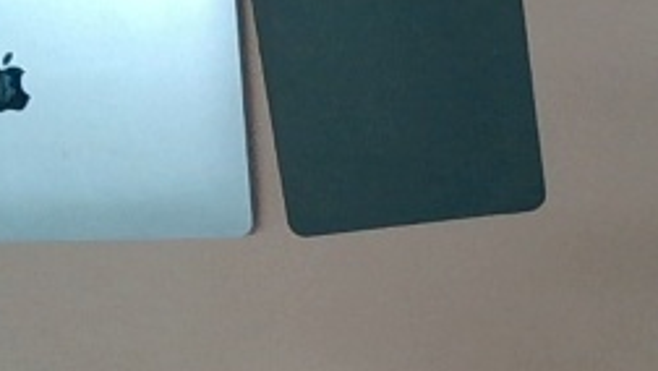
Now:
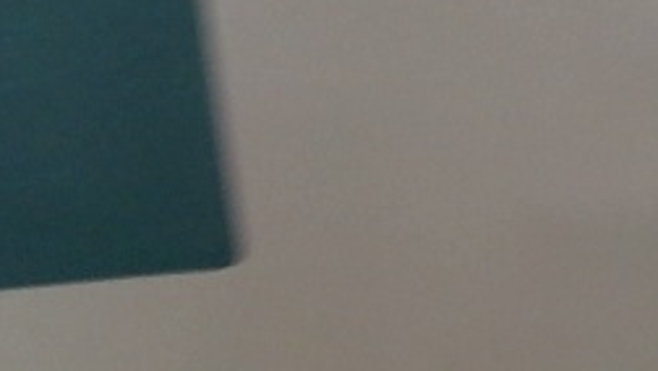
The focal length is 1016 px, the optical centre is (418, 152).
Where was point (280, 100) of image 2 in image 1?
[582, 56]
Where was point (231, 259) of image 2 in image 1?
[537, 202]
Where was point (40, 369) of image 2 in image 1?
[354, 307]
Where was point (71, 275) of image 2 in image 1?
[386, 220]
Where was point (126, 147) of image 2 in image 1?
[441, 102]
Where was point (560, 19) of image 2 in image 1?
out of view
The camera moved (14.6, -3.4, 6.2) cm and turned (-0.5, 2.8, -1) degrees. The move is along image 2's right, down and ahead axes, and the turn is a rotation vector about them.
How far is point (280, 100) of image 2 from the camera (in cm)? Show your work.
In image 1: (582, 56)
Lens distortion: small
With the camera's turn undone = (582, 56) rotated by (0.5, -2.8, 1) degrees = (533, 50)
Shift in x = 533 - 280 = 253 px
Pixels from centre = 533 - 418 = 115 px
Depth = (focal length · move right - pixels from centre · move ahead) / shift = (1016 · 14.6 - 115 · 6.2) / 253 = (14833.6 - 713) / 253 = 14120.6 / 253 = 55.8 cm
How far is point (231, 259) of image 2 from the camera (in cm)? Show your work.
In image 1: (537, 202)
Lens distortion: small
With the camera's turn undone = (537, 202) rotated by (0.5, -2.8, 1) degrees = (486, 195)
Shift in x = 486 - 231 = 255 px
Pixels from centre = 486 - 418 = 68 px
Depth = (focal length · move right - pixels from centre · move ahead) / shift = (1016 · 14.6 - 68 · 6.2) / 255 = (14833.6 - 421.6) / 255 = 14412 / 255 = 56.5 cm
